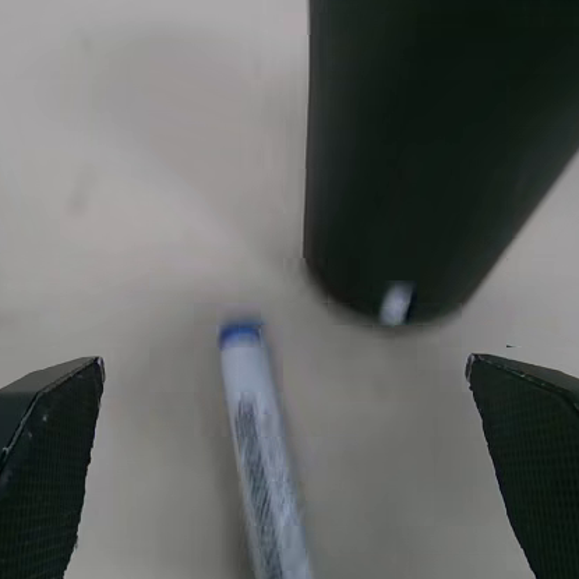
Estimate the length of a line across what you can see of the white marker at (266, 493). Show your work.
Real size ≈ 1.2 cm
Endpoints: (243, 498), (293, 488)
Size in pixels = sqrt((293 - 243)^2 + (498 - 488)^2) = 51 px
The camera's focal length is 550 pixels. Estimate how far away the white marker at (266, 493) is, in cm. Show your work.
Distance = focal length * real size / size in pixels = 550 * 1.2 / 51 = 12.9 cm
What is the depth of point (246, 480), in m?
0.137
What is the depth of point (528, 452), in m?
0.083
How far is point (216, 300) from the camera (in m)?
0.175
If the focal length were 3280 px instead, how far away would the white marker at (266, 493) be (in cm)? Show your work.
Distance = focal length * real size / size in pixels = 3280 * 1.2 / 51 = 77.2 cm
